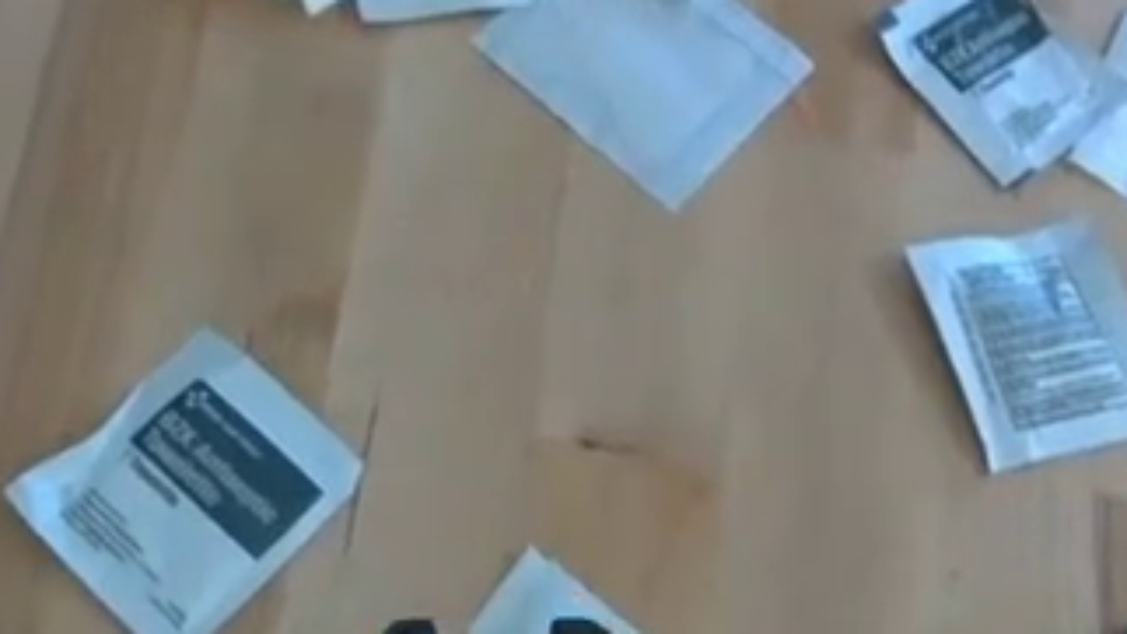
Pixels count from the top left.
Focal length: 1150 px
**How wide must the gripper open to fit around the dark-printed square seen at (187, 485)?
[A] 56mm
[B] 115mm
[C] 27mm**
A

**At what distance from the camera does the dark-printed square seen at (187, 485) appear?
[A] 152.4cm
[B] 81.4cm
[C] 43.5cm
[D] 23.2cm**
D

